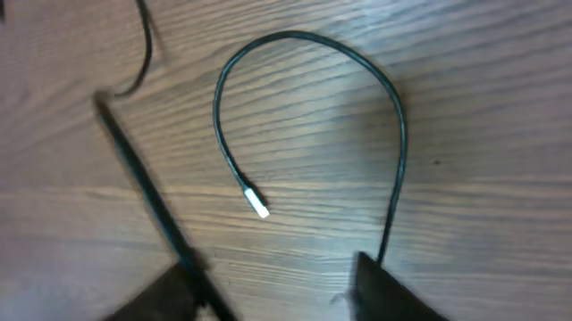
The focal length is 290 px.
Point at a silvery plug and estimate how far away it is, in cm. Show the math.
Position in the image: (257, 205)
Edge pixels: (245, 189), (266, 216)
Apparent span = sqrt((266 - 245)**2 + (216 - 189)**2) = 34 px
Actual span ~ 3.2 cm
Distance = focal length * actual span / apparent span = 290 * 3.2 / 34 = 27.3 cm
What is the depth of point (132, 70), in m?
0.267
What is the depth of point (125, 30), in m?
0.255
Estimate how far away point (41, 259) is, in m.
0.425
